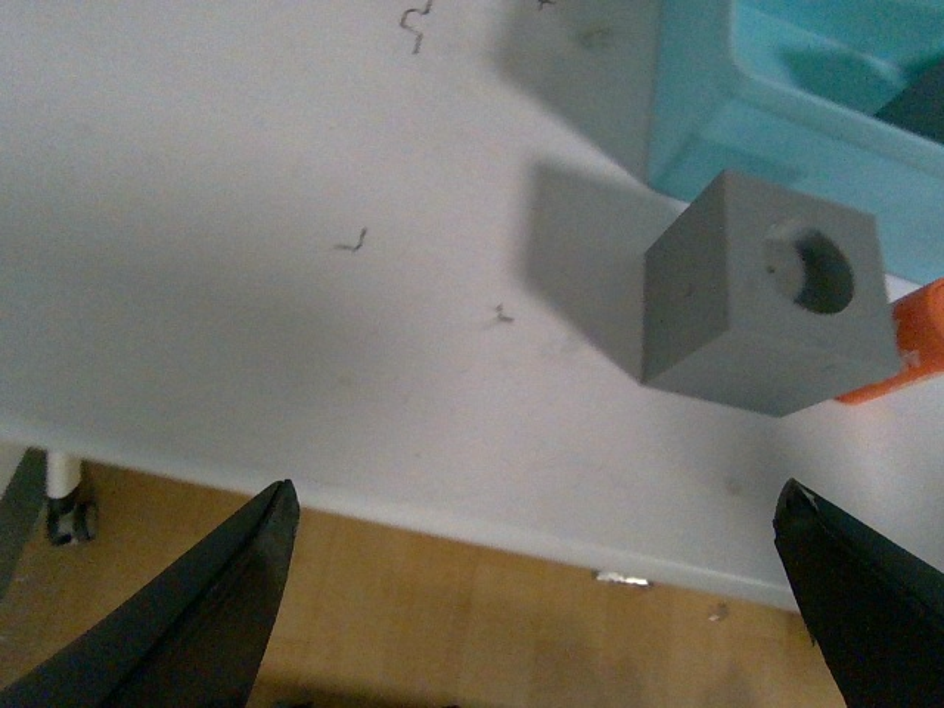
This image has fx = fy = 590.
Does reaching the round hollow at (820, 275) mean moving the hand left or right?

Right

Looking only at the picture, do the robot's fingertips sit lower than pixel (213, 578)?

No

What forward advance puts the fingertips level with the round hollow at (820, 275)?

0.198 meters

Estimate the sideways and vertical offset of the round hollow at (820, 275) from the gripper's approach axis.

0.166 meters to the right, then 0.039 meters down

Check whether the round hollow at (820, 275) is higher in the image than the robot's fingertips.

Yes

